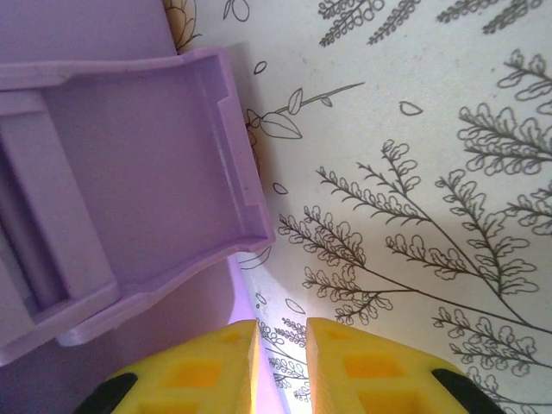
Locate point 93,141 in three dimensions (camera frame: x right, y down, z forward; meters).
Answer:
(-0.035, -0.013, 0.064)

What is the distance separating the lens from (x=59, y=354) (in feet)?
0.210

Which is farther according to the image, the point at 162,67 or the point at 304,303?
the point at 304,303

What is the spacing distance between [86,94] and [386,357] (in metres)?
0.079

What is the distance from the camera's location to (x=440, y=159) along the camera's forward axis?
6.3 cm

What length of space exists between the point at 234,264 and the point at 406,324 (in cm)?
5.3

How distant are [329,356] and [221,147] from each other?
0.053 meters

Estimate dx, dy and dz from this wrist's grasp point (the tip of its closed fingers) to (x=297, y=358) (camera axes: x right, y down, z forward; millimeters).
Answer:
(5, 14, 16)

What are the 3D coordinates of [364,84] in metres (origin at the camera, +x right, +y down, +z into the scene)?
(0.017, -0.024, 0.067)

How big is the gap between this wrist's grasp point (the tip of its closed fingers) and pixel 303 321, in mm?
10

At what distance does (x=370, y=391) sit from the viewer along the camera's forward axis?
0.058 metres

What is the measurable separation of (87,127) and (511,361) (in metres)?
0.096

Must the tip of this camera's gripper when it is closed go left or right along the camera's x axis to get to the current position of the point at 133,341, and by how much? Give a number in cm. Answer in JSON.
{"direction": "left", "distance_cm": 3.4}

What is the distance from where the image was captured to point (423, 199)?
0.067 m

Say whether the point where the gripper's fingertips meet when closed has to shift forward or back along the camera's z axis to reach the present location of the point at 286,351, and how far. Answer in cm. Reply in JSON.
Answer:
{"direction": "forward", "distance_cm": 1.8}

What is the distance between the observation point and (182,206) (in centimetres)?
7.7

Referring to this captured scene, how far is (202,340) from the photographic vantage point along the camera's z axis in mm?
77

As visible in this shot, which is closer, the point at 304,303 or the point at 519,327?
the point at 519,327

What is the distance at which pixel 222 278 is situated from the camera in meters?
0.101

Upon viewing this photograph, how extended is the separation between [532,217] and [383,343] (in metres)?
0.039

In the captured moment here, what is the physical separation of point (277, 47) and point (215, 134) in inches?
0.98

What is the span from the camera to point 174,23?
3.54 inches

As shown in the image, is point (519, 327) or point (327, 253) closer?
point (519, 327)

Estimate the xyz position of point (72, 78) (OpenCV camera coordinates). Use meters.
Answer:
(-0.036, -0.023, 0.059)

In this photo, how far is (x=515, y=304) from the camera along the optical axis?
0.064 meters
